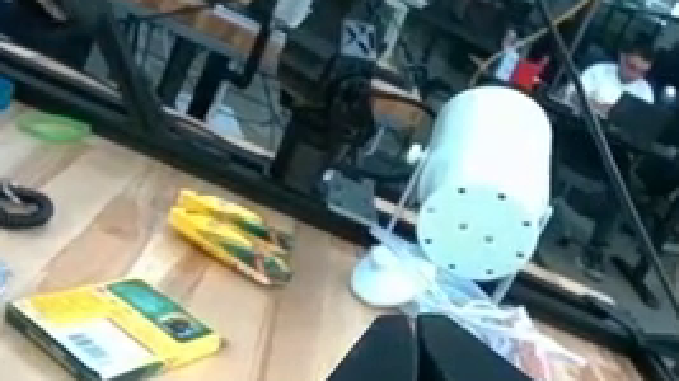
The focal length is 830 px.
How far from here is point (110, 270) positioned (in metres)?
0.528

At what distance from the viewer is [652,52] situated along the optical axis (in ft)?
12.580

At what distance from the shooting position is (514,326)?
0.646 m

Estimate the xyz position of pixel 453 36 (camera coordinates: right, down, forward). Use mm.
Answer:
(544, -728, 3962)

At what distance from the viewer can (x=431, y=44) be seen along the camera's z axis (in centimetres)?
398.1

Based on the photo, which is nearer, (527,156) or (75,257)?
(75,257)

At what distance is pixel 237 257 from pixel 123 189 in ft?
0.406

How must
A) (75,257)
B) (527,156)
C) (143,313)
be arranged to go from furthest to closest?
(527,156), (75,257), (143,313)

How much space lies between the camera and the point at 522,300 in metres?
0.790

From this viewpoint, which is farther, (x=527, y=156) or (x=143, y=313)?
(x=527, y=156)

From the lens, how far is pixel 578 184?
3936mm

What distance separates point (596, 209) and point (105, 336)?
3.752 meters

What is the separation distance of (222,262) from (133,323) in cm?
15.7

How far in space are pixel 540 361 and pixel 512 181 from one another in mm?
136

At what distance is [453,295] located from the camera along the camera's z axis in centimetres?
65.8

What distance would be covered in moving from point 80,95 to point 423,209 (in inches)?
13.79

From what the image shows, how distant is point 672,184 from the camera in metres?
3.946

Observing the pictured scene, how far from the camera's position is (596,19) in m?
3.831

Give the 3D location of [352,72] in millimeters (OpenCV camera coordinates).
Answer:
(11, -102, 724)

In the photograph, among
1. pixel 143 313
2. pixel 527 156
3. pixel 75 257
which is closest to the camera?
pixel 143 313

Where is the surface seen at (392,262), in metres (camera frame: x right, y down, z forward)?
(0.043, 0.058, 0.666)

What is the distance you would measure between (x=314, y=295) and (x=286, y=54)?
0.232m
